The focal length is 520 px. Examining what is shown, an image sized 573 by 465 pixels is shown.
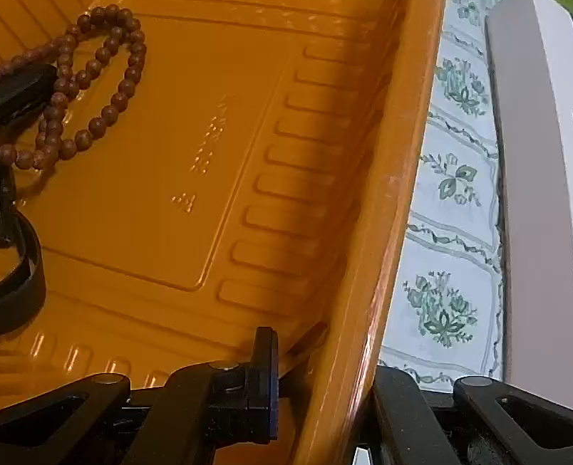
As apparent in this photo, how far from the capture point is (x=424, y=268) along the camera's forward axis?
0.298m

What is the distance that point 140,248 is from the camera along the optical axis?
195 mm

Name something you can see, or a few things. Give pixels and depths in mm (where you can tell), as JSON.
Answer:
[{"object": "brown bead string", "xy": [77, 93]}, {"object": "flat white-and-blue box", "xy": [561, 179], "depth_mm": 307}]

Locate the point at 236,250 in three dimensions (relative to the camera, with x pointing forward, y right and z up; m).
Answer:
(0.193, -0.018, -0.006)

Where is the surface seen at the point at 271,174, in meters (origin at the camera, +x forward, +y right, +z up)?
(0.207, -0.006, 0.022)

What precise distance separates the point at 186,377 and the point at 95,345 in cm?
10.0

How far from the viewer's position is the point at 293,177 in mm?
205

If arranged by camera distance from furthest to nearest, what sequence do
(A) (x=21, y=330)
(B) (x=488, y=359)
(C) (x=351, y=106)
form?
(B) (x=488, y=359) > (C) (x=351, y=106) > (A) (x=21, y=330)

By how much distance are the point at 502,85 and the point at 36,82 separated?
32.3 cm

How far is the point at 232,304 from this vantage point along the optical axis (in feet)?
0.604

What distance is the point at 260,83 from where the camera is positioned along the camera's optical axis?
0.741ft

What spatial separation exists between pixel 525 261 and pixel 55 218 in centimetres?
26.9

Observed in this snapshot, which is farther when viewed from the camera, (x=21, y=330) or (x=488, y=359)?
(x=488, y=359)

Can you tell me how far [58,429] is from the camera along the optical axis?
6.9cm

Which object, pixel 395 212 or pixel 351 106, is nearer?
pixel 395 212

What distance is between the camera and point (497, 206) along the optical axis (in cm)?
33.9

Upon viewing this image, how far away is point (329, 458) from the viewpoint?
9.4 cm

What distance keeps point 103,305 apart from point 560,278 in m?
0.250
